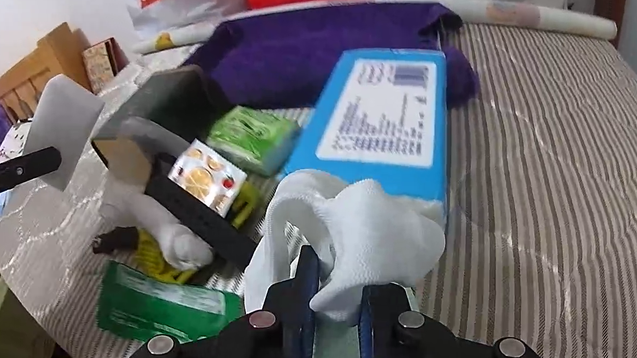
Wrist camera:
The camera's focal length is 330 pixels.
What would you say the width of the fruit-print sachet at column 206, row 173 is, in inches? 1.4in
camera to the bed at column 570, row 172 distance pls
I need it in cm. 21.6cm
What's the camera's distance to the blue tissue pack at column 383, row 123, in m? 0.195m
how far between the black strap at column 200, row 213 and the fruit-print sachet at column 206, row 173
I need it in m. 0.032m
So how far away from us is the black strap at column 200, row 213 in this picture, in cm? 21.0cm
